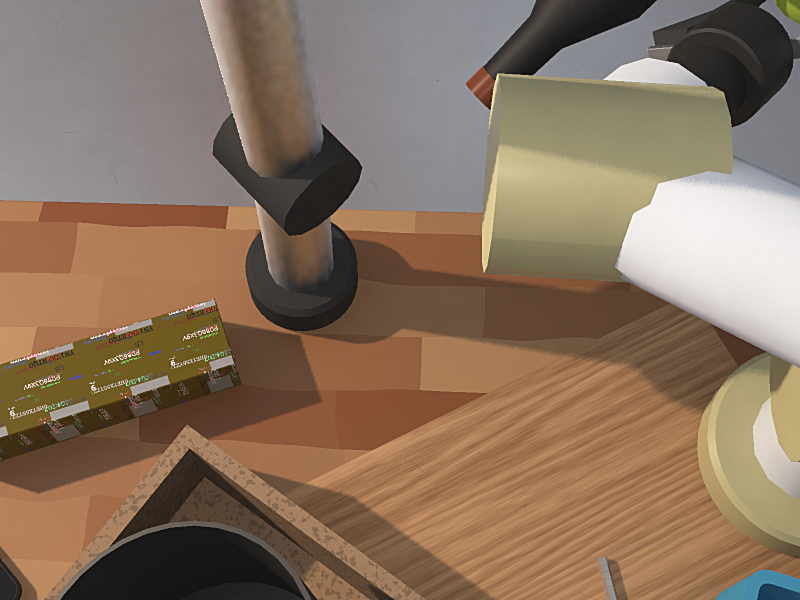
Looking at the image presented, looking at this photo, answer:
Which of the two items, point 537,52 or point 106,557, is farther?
point 537,52

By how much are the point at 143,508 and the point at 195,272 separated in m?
0.198

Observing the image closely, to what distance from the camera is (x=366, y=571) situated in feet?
2.326

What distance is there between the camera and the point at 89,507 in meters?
0.796

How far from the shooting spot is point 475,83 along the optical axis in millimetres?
846

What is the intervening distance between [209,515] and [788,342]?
39.8 centimetres

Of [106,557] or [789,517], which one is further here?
[789,517]

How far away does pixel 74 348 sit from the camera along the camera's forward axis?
2.600 feet

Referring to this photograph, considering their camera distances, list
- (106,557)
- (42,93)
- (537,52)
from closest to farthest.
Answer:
(106,557) < (537,52) < (42,93)

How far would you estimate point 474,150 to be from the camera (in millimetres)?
1585

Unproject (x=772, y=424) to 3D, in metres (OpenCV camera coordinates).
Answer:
(0.230, 0.077, 0.748)

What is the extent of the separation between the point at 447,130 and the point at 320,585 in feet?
3.021

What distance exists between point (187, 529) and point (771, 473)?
36.5cm

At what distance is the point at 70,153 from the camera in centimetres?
157.1

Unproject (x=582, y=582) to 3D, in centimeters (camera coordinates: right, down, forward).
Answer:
(11.8, 18.2, 78.3)

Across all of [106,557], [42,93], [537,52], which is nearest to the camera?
[106,557]

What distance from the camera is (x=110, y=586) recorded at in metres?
0.711

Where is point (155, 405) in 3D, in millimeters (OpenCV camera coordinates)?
(-163, 70, 810)

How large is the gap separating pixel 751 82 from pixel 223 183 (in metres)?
0.961

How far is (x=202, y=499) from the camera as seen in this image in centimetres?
79.5

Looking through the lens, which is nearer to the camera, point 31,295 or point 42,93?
point 31,295

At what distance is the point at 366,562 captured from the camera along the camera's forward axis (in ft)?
2.332

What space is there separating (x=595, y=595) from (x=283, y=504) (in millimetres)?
215
